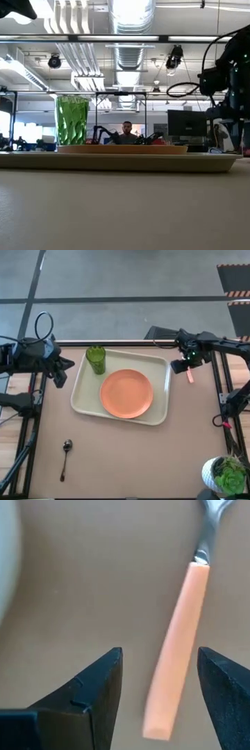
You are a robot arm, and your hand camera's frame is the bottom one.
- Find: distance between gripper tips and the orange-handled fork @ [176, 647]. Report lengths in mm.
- About 32 mm
